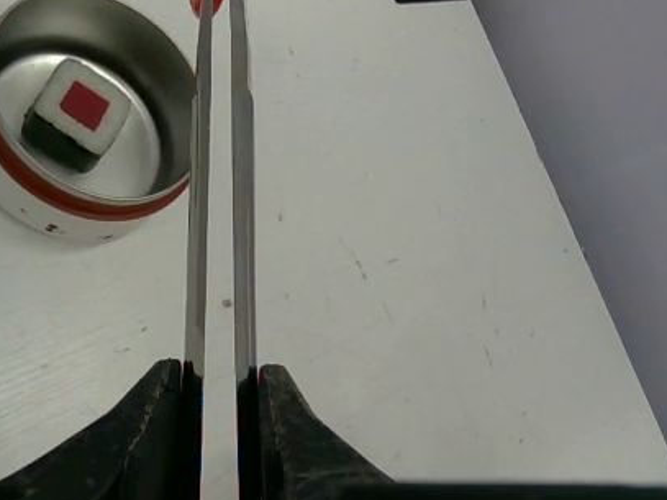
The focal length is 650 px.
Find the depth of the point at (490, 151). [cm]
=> Approximately 59.5 centimeters.
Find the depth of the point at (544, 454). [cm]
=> Approximately 51.6 centimeters.
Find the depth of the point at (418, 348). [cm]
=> Approximately 46.3 centimeters.
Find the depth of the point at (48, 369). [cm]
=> Approximately 29.5 centimeters.
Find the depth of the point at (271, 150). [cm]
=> Approximately 43.1 centimeters.
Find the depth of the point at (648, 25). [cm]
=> Approximately 61.0 centimeters.
